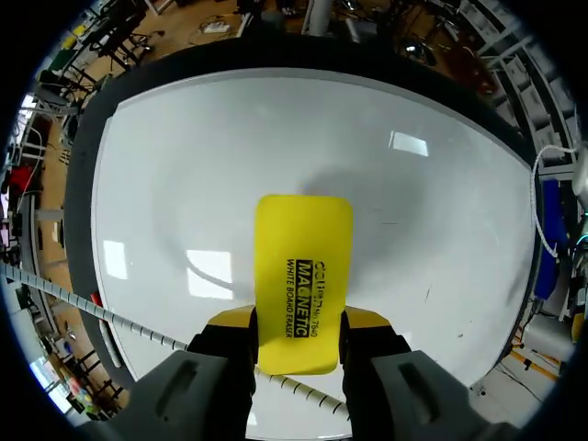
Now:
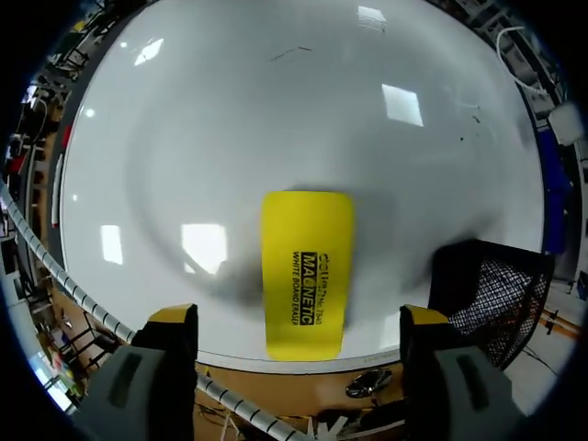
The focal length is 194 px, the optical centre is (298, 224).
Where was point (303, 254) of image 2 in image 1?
moved
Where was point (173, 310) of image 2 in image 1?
on the gripper
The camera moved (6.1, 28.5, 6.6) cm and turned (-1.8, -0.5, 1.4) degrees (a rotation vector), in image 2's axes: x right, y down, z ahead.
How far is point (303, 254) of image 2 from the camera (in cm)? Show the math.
In image 1: it moved, so can't triangulate
Estimated depth: about 10.2 cm
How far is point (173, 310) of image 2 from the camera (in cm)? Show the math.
In image 1: it moves with the camera, so can't triangulate
Estimated depth: about 7.3 cm
